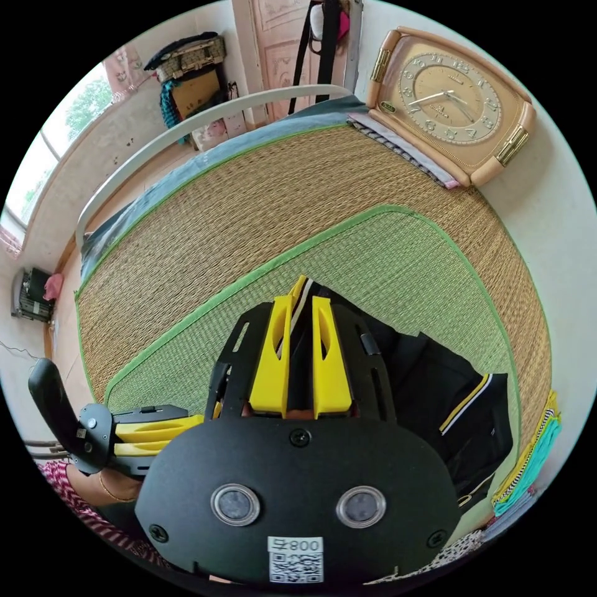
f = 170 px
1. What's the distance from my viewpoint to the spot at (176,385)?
It's 154 mm away.
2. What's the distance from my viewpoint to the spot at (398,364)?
It's 122 mm away.
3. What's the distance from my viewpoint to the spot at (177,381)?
It's 154 mm away.
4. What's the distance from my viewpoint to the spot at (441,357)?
It's 119 mm away.
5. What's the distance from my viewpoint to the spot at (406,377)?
It's 119 mm away.
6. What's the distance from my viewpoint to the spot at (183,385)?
It's 153 mm away.
